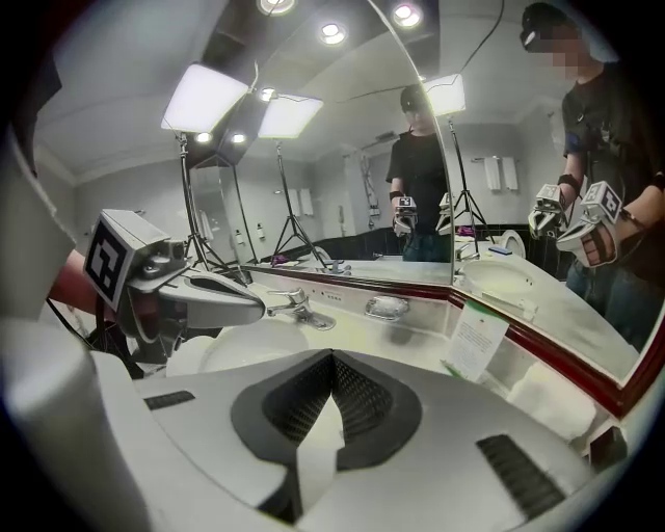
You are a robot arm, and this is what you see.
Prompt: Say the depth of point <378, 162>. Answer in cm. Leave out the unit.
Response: 210.8

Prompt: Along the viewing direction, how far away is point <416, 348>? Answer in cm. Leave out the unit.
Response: 32.5

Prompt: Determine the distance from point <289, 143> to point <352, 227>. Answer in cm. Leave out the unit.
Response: 137.5

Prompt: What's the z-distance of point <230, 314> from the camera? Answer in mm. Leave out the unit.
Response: 131

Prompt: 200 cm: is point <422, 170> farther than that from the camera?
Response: no

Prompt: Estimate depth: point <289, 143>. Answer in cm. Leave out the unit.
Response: 160.4

